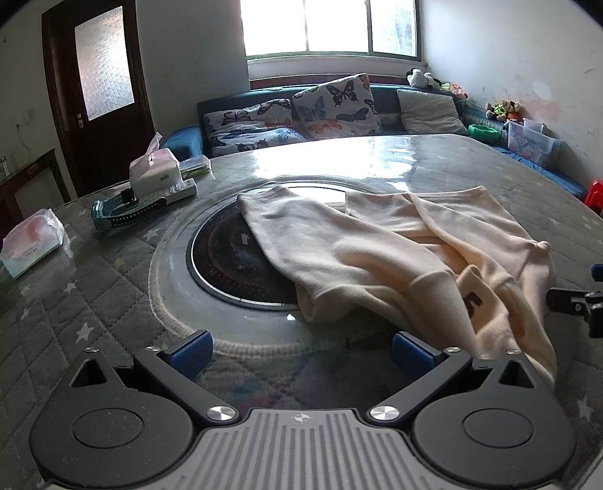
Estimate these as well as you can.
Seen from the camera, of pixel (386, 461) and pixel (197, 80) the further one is pixel (197, 80).
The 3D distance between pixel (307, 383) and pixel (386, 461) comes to 131 millimetres.
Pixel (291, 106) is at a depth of 1783 millimetres.
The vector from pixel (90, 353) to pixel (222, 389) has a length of 106 millimetres.
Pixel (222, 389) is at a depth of 167 millimetres.
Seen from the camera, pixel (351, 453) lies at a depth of 47 millimetres.
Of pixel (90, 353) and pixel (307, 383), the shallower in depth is pixel (90, 353).
